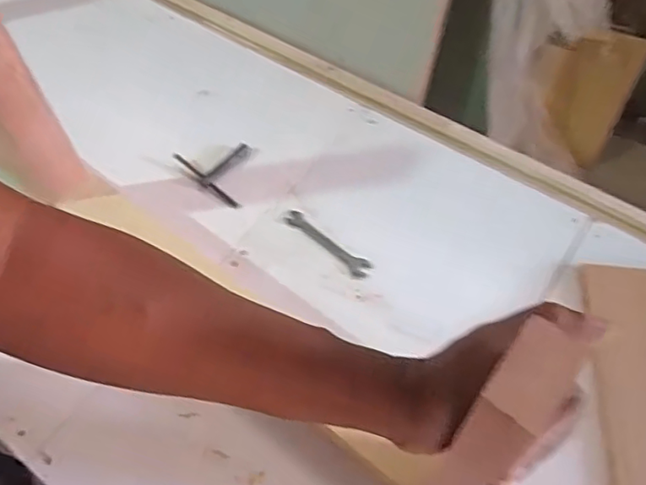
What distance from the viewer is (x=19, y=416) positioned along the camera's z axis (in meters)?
0.53

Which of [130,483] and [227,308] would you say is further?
[130,483]

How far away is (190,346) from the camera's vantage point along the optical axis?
0.984 ft

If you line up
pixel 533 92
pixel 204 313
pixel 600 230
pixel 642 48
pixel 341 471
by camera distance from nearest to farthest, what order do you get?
pixel 204 313 → pixel 341 471 → pixel 600 230 → pixel 642 48 → pixel 533 92

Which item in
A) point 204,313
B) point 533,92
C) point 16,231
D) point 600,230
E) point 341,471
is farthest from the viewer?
point 533,92

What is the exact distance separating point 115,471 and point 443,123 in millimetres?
543

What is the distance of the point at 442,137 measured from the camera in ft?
2.37

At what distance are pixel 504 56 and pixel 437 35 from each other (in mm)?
217

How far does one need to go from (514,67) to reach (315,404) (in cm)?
165.5

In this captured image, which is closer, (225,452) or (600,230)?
(225,452)

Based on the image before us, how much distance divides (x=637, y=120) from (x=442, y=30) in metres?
0.77

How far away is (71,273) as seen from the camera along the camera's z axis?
28.8 centimetres

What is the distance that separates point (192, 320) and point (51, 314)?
71mm

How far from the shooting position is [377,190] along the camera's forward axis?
66.9cm

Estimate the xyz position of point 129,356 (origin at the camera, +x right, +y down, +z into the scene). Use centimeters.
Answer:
(-10.4, 6.1, 30.3)

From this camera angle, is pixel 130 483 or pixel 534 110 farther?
pixel 534 110

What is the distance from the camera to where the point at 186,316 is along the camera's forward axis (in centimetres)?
30.9

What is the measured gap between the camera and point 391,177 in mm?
680

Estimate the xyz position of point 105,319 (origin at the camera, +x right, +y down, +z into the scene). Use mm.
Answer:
(-112, 40, 291)

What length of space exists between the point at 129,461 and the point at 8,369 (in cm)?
16.0

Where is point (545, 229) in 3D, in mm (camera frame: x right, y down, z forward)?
(249, -15, 633)

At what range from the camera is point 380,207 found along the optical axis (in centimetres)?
65.4

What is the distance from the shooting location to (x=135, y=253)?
0.32 metres
